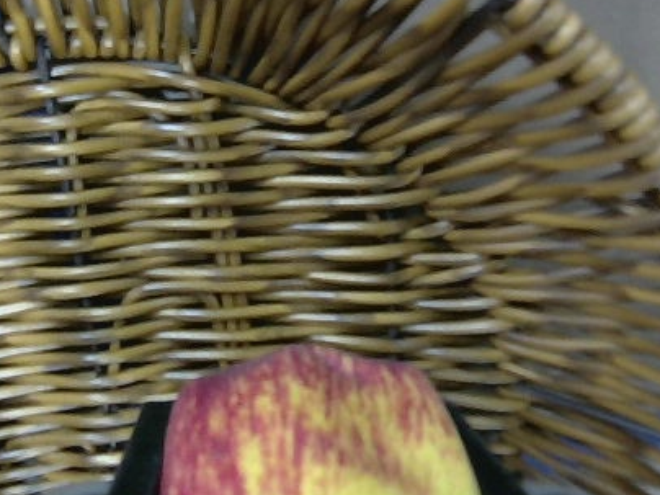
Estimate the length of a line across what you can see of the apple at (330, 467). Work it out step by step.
Real size ≈ 4.8 cm
Endpoints: (162, 467), (471, 467)
Apparent size = 471 − 162 = 309 px
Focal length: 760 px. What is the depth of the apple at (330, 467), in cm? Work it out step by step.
Distance = focal length × real size / apparent size = 760 × 4.8 / 309 = 11.8 cm
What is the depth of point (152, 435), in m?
0.127
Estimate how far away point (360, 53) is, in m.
0.141
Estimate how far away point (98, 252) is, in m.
0.170
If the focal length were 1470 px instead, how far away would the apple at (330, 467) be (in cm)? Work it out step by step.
Distance = focal length × real size / apparent size = 1470 × 4.8 / 309 = 22.8 cm
